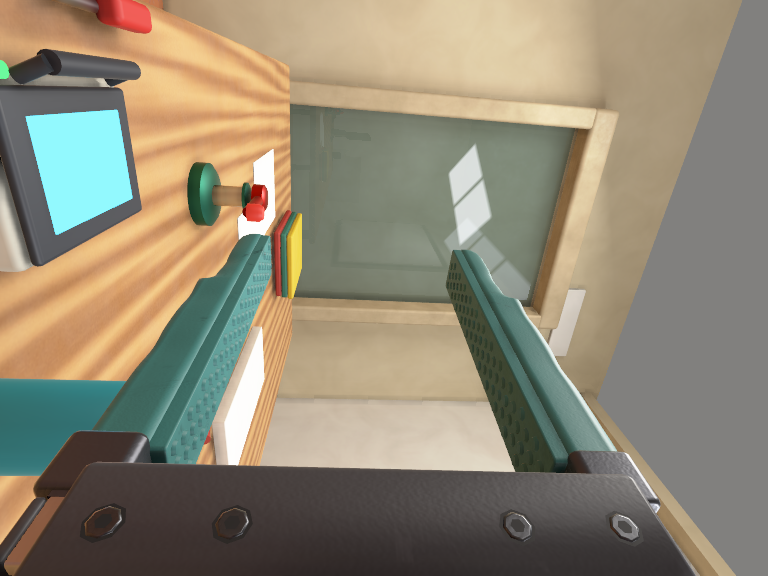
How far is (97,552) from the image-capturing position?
0.048 meters

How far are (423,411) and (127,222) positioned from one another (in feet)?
10.459

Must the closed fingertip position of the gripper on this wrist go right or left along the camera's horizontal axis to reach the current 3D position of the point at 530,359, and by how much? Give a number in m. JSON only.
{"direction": "right", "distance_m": 0.046}

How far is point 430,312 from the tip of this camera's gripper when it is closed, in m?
2.852

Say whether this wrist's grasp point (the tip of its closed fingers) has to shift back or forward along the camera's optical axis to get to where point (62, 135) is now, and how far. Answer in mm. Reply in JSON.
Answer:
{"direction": "forward", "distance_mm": 122}

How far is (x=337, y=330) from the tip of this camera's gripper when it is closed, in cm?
308.6

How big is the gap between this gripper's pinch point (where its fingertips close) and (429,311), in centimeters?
285.2

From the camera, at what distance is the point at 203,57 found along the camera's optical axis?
0.739 m

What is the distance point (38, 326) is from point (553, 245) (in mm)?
2964

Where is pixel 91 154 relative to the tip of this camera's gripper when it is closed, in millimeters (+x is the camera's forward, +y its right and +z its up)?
(155, -216, 92)

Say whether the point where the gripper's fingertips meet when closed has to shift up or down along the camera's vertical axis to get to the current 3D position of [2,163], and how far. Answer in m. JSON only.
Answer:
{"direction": "up", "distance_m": 0.064}

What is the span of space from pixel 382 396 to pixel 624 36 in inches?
117.47

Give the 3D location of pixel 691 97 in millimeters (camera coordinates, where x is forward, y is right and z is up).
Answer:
(2678, 1960, 1214)

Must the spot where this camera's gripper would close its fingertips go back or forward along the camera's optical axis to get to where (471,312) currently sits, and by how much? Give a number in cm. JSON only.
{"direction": "back", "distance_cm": 3.3}

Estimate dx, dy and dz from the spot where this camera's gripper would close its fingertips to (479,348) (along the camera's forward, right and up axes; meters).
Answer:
(-0.041, 0.038, -0.029)

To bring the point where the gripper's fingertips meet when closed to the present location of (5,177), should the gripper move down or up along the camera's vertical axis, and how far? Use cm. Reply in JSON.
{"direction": "up", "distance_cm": 5.7}

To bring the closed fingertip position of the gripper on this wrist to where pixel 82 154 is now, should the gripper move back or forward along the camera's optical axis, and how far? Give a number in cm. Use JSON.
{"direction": "forward", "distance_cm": 14.4}

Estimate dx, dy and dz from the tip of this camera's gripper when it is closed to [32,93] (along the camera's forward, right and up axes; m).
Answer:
(0.095, -0.211, 0.111)

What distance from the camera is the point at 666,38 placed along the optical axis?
2.525 m

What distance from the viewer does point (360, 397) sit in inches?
137.84
